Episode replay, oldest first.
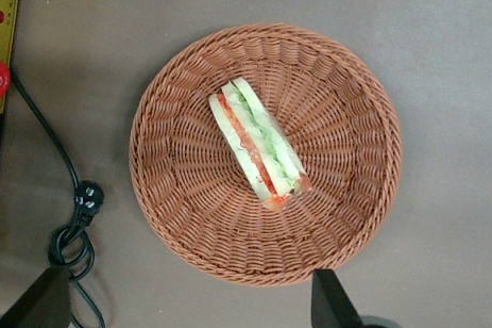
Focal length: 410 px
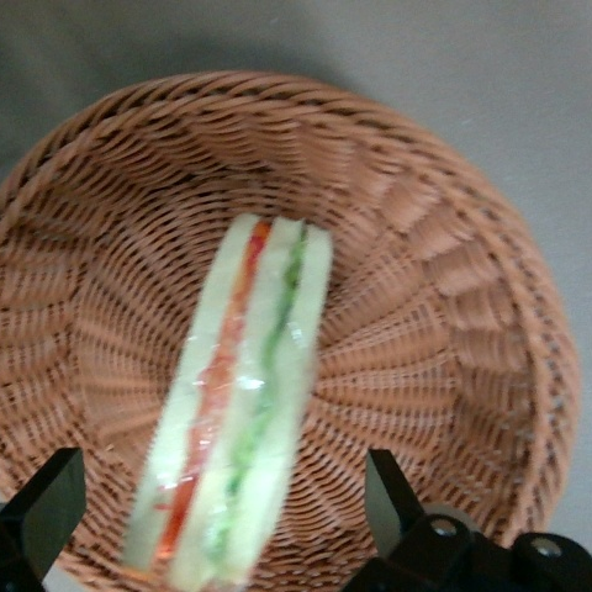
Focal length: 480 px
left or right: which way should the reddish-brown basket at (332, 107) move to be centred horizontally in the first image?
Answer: left
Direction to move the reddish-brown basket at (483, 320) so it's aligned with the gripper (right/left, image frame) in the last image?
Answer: left
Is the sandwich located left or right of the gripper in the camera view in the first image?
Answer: right
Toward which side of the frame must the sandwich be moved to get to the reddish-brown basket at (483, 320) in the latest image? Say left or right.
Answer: right
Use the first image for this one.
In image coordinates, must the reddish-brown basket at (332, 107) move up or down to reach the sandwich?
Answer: down
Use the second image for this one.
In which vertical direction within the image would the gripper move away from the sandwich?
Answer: down
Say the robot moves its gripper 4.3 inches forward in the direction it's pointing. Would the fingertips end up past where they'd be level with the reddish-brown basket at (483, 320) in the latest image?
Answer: Yes
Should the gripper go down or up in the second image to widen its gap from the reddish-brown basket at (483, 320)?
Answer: down
